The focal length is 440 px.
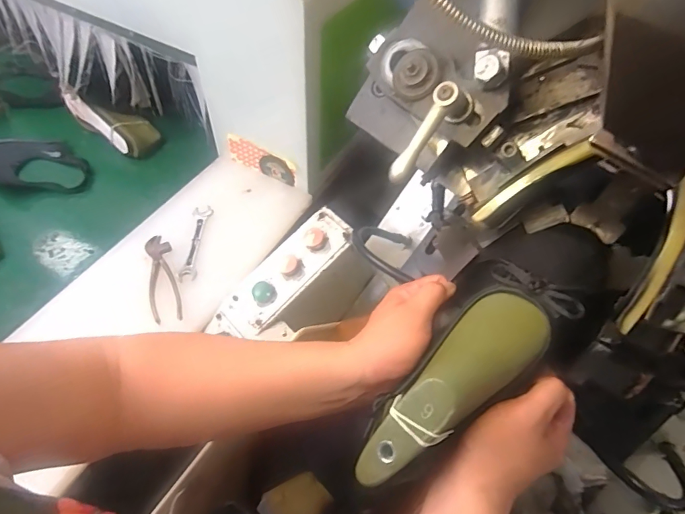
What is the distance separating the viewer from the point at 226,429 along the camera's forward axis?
376mm

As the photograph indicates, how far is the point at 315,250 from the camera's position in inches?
28.01

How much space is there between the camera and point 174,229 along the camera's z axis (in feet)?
2.726

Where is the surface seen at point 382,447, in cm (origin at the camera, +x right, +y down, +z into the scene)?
(2.9, 13.9, 31.7)

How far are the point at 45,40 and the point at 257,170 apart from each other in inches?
23.45

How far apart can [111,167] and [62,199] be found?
140mm

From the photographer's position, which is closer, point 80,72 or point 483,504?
point 483,504

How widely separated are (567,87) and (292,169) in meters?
0.609

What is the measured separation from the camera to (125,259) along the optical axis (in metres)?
0.793

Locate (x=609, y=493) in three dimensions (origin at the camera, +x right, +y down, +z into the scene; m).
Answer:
(0.392, 0.347, 0.635)

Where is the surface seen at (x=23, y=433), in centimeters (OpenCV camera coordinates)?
(-21.2, 11.7, 29.2)

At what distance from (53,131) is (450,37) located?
1034 millimetres

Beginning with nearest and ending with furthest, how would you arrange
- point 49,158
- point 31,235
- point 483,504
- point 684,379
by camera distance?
point 483,504 < point 684,379 < point 31,235 < point 49,158

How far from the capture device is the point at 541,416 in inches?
12.35

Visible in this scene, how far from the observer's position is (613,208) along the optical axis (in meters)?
0.346

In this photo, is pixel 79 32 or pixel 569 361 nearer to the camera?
pixel 569 361

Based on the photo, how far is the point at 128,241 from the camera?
815mm

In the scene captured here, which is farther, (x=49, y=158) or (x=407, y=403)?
(x=49, y=158)

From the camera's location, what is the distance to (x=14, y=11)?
101.2 cm

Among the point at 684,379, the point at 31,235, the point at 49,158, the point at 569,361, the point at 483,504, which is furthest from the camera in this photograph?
the point at 49,158

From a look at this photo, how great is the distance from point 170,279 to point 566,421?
0.655 meters

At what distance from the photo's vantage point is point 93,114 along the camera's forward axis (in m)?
1.019

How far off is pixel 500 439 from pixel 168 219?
72.7 centimetres
